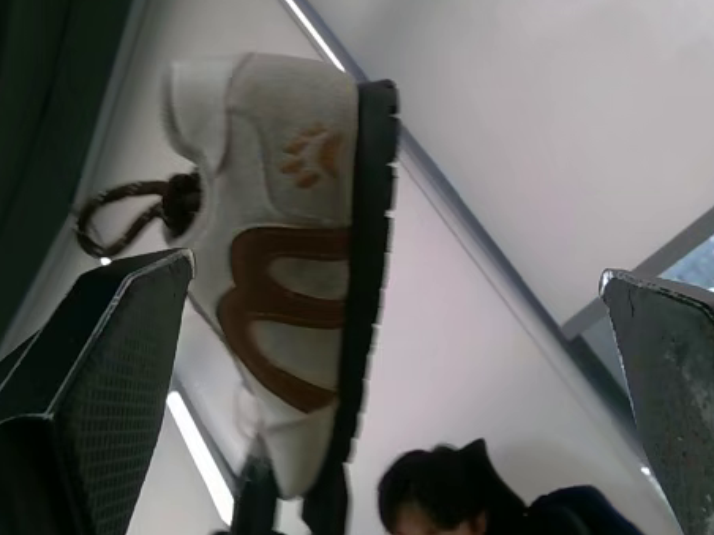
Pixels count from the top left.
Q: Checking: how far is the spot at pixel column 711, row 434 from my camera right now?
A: 7.5 centimeters
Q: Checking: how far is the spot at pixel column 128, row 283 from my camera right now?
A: 8.1 centimeters
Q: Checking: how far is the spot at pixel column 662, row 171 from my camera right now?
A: 86.9 centimeters
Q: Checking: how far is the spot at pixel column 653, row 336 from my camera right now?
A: 9.0 centimeters
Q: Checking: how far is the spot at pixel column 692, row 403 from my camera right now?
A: 7.9 centimeters
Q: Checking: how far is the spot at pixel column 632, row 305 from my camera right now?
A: 9.6 centimeters
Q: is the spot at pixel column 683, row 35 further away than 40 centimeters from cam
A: Yes
